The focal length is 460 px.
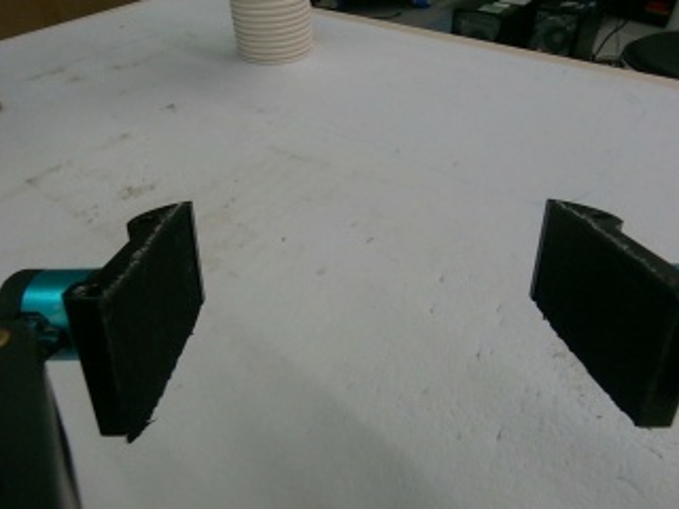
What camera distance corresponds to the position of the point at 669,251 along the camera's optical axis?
0.721 ft

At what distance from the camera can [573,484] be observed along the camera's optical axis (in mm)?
146

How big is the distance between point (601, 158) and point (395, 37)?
0.828ft

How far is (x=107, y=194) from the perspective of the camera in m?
0.27

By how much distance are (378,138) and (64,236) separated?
0.650ft

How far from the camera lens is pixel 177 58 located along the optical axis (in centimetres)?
43.6

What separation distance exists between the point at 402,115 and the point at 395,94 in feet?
0.12

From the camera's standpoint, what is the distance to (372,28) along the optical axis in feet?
1.54

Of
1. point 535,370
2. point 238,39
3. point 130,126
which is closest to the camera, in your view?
point 535,370

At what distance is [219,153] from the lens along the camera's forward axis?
30.1 cm

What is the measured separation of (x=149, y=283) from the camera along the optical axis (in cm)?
8.5

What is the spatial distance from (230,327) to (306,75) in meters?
0.27

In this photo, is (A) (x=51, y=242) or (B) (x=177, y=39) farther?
(B) (x=177, y=39)

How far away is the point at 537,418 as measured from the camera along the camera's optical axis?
0.532 ft

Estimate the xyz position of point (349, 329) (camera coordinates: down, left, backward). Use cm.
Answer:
(3.2, -0.4, -19.3)

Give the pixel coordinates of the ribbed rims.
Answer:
[272,32]

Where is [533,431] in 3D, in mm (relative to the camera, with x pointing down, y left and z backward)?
(61, -67, -159)

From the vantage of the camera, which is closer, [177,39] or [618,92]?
[618,92]
